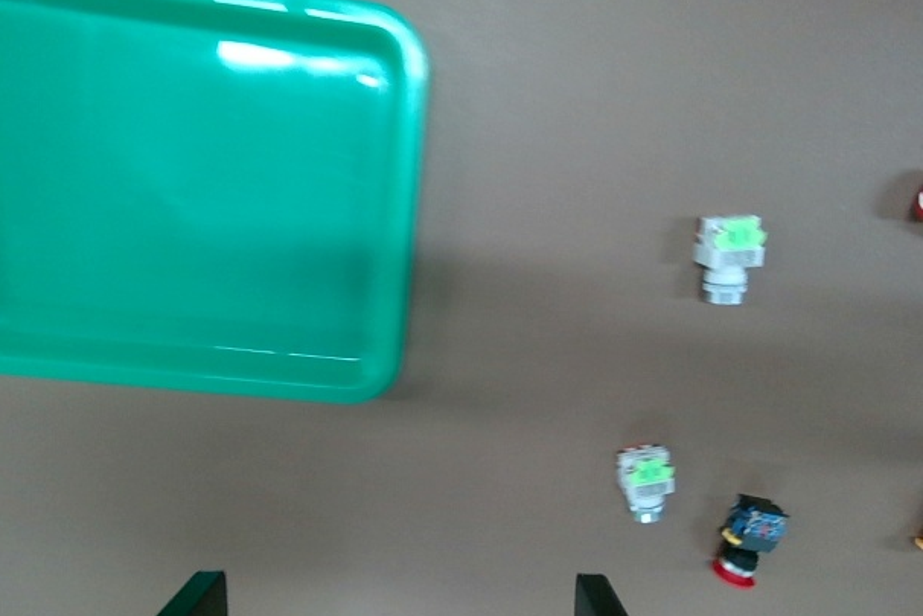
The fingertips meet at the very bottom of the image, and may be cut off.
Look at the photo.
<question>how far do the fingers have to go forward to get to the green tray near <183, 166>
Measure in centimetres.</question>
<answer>about 26 cm</answer>
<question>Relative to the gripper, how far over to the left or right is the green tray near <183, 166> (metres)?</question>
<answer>left: 0.17 m</answer>
